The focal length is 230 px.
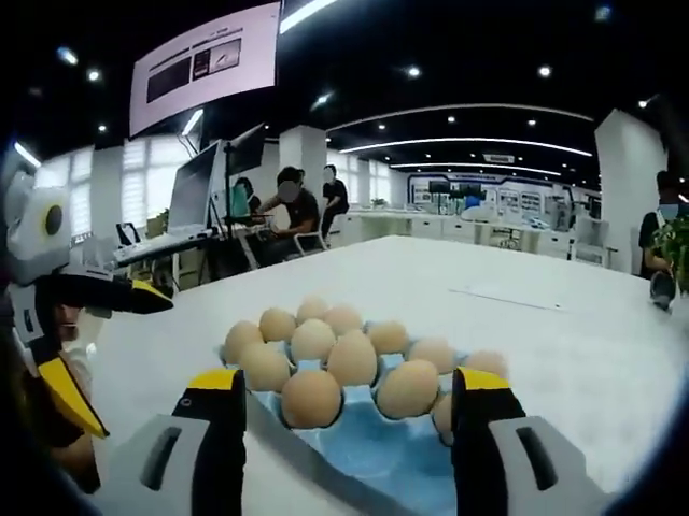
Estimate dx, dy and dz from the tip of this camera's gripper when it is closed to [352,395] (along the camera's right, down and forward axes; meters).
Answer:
(-0.008, 0.031, 0.007)

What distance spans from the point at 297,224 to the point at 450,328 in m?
2.017

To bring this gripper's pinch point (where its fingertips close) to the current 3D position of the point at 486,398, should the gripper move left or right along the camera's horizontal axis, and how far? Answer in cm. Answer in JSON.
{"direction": "right", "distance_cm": 4.7}

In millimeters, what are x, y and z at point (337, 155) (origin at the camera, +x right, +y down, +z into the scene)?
(-285, -2945, 5504)

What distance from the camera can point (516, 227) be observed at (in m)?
2.129

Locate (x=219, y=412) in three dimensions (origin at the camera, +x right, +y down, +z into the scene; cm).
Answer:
(-4.9, 5.5, 6.3)

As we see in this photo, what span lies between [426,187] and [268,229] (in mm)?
4472

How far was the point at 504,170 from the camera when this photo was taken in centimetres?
443.3

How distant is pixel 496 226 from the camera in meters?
2.229

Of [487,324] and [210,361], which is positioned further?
[487,324]

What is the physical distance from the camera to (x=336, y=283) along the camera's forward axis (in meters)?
0.475

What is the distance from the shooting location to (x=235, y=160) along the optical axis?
1.494m

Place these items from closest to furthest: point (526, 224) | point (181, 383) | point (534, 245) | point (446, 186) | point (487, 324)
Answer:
point (181, 383)
point (487, 324)
point (534, 245)
point (526, 224)
point (446, 186)

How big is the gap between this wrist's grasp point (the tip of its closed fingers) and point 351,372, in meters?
0.035

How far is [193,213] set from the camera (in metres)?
0.509

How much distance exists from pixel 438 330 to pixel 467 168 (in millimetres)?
6150

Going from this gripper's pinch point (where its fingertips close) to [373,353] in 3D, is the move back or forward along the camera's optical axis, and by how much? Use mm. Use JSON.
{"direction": "forward", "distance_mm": 38}

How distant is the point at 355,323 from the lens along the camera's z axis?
222 mm

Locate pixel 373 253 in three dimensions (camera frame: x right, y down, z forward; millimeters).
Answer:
(81, -44, 742)

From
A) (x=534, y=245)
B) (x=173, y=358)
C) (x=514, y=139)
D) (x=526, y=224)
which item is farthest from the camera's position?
(x=514, y=139)

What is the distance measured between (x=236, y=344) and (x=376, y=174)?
19.515ft

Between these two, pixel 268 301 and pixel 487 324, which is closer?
pixel 487 324

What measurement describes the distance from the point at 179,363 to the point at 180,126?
4.533 meters

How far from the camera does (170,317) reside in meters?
0.301

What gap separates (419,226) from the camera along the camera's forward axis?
104.57 inches

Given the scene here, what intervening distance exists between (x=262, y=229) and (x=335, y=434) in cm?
216.3

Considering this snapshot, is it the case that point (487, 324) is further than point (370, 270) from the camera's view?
No
